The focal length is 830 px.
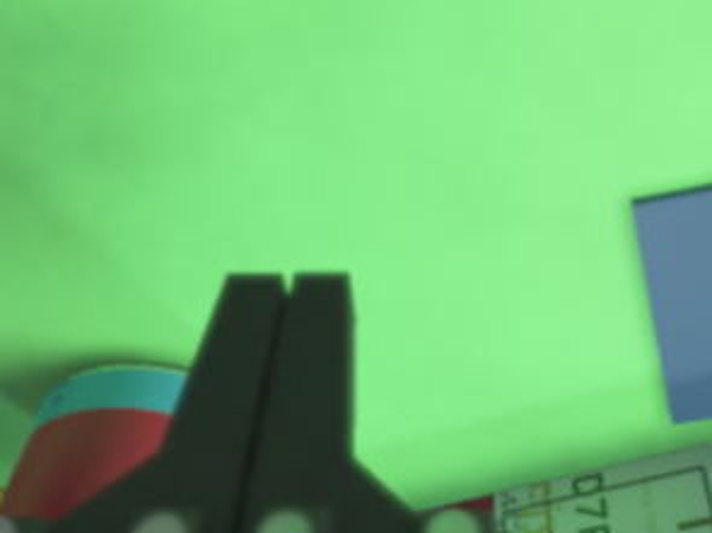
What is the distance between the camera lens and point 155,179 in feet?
0.514

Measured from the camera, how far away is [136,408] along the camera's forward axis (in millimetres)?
183

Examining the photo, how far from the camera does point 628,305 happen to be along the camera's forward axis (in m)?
0.169

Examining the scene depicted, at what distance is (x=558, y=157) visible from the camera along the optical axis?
0.143m

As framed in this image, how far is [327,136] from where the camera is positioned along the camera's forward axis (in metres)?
0.145

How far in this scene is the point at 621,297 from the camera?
0.167 m
